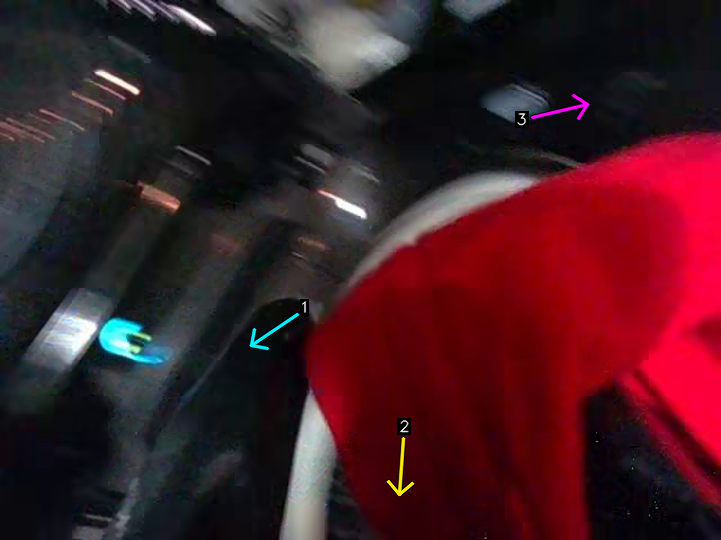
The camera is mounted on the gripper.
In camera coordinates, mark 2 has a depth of 6.9 cm.
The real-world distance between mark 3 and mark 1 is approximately 28.1 cm.
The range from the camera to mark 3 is 27.8 cm.
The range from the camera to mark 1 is 7.2 cm.
